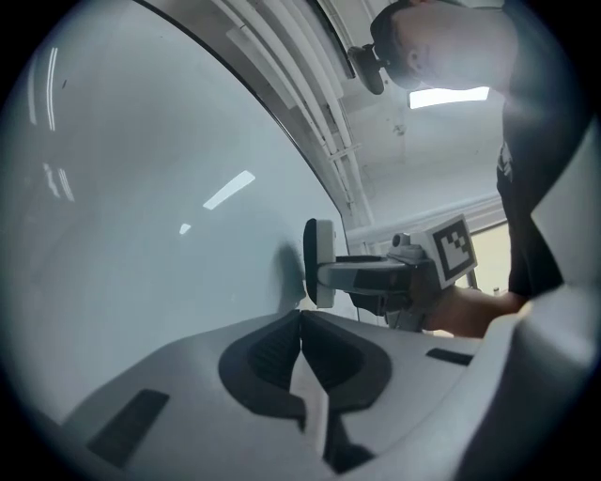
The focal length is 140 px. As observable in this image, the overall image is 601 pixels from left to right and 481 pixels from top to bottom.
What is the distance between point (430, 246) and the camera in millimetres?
116

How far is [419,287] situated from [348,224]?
7.623 feet

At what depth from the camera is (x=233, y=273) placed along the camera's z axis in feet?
0.354

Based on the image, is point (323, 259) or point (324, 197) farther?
point (324, 197)

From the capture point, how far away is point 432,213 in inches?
55.23

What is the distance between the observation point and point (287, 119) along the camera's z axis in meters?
1.302

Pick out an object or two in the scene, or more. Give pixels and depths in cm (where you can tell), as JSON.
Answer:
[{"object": "whiteboard", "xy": [142, 236]}, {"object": "eraser", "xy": [318, 262], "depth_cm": 16.6}]

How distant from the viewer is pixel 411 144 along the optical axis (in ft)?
5.732

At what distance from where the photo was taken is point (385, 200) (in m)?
2.170

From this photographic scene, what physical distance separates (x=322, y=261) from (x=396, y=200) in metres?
2.597

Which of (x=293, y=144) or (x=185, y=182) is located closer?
(x=185, y=182)

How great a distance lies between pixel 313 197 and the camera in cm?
36.4

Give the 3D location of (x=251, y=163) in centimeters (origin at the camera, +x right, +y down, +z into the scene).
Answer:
(-6.4, -9.8, 16.3)

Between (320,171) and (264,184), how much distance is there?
7.243 feet

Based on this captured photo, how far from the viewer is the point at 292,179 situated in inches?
10.57

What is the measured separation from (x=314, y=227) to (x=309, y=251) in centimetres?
2.9

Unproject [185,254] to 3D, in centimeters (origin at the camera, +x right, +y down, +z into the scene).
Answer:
(-7.6, 0.9, 7.8)

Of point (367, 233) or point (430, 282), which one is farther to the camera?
point (367, 233)
